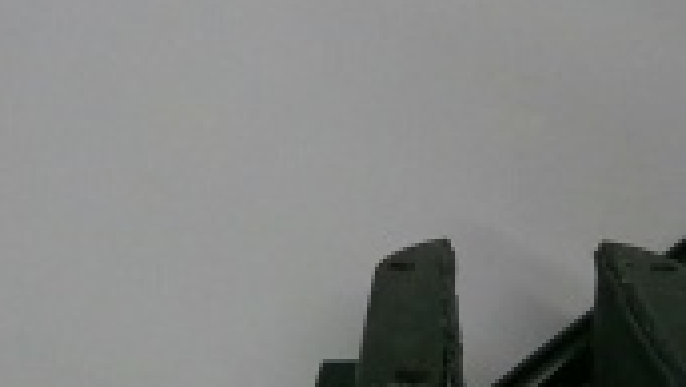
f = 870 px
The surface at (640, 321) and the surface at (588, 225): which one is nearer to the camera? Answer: surface at (640, 321)
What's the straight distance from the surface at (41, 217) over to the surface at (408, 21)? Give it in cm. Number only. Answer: 6.4
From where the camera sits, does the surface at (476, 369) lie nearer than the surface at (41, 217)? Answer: Yes
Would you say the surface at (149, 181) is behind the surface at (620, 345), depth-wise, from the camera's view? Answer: Yes
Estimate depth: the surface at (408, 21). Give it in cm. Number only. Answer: 14.4
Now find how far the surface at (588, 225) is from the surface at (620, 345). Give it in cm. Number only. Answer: 4.2
